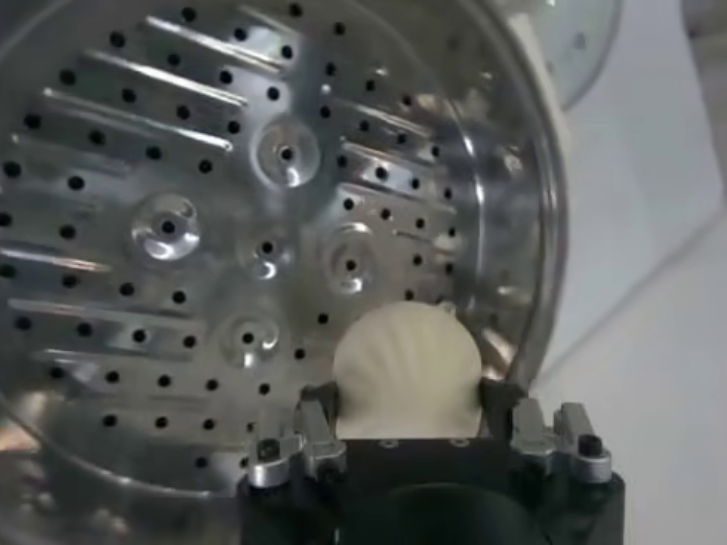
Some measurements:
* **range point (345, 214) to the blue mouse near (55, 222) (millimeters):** no blue mouse in view
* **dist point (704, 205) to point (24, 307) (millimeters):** 733
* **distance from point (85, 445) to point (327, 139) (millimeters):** 204
